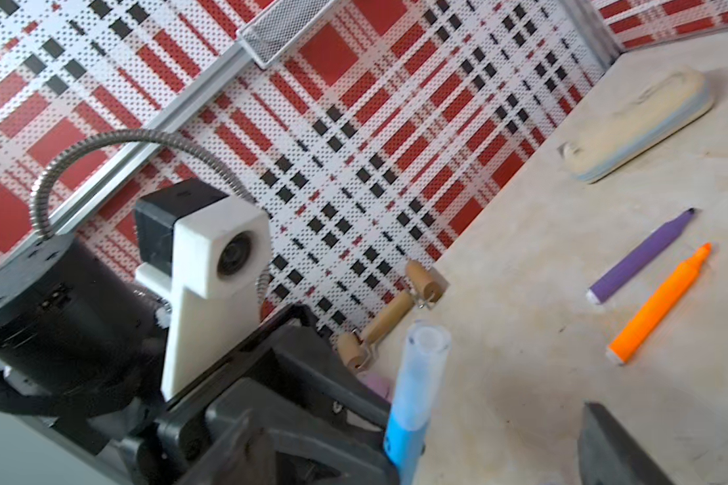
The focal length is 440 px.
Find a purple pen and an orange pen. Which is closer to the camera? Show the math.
Purple pen: at (667, 232), depth ≈ 40.6 cm
Orange pen: at (685, 273), depth ≈ 36.1 cm
Compare the depths: 36.1 < 40.6
Answer: orange pen
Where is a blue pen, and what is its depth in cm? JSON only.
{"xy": [427, 344], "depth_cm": 14.9}
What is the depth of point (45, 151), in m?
0.605
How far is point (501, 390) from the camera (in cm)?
42.5
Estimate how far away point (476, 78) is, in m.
0.790
